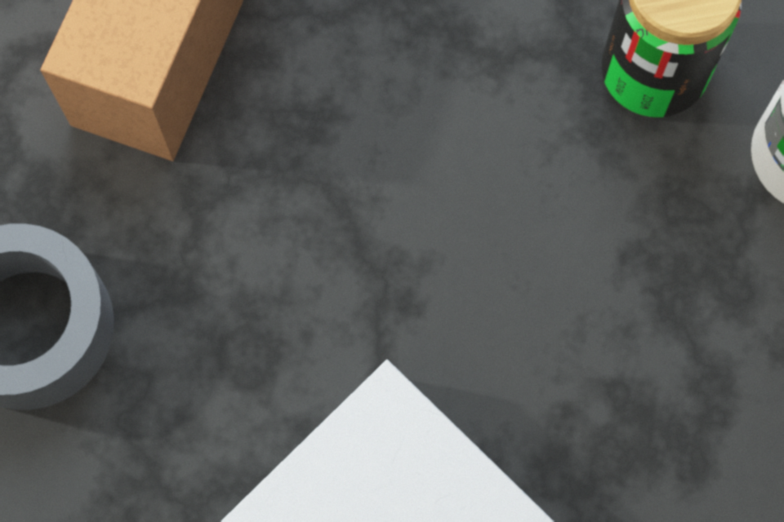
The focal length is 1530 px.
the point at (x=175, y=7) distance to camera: 38.7 inches
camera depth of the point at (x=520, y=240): 40.8 inches
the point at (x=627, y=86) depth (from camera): 40.5 inches
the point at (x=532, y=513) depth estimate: 36.9 inches
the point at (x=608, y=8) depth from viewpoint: 42.8 inches
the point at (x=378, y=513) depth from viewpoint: 36.9 inches
